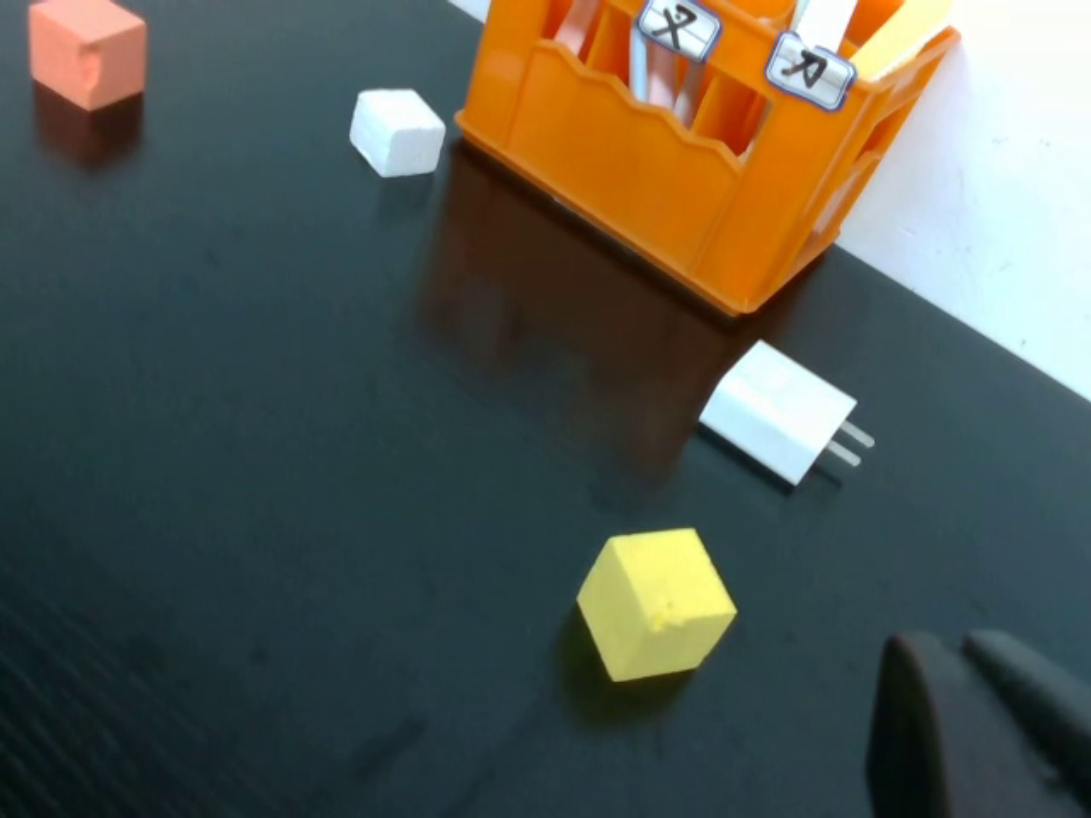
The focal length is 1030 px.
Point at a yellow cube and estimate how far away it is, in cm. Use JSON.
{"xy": [657, 605], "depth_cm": 33.2}
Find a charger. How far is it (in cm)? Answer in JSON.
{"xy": [776, 413], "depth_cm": 43.6}
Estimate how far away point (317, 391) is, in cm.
40.4
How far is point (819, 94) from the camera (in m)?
0.441
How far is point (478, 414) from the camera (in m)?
0.421
